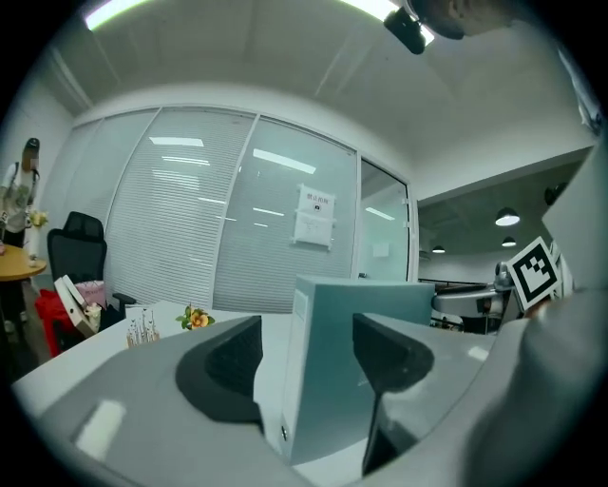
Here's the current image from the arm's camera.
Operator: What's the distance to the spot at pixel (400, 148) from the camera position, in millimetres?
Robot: 1656mm.
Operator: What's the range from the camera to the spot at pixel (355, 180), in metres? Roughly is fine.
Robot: 1.32m.
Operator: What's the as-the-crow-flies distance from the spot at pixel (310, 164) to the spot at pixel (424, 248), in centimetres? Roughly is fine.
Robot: 469cm.
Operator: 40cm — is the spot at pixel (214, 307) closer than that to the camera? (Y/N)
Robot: N.
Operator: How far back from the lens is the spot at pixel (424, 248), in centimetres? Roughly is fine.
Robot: 384cm.
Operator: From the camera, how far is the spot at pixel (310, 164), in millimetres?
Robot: 1159mm.
